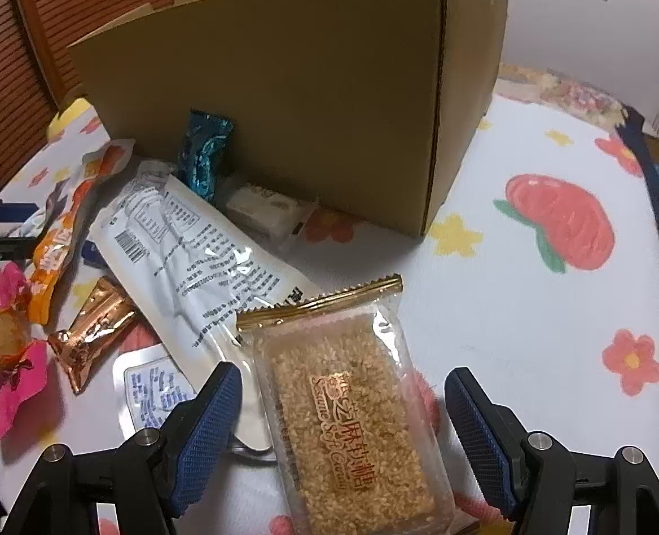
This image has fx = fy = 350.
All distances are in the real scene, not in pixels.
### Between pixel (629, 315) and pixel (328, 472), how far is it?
About 6.4 inches, straight-line.

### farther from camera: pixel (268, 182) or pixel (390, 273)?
Pixel (268, 182), by depth.

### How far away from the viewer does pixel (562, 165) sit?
7.9 inches, roughly.

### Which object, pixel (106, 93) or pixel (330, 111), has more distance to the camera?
I think pixel (106, 93).

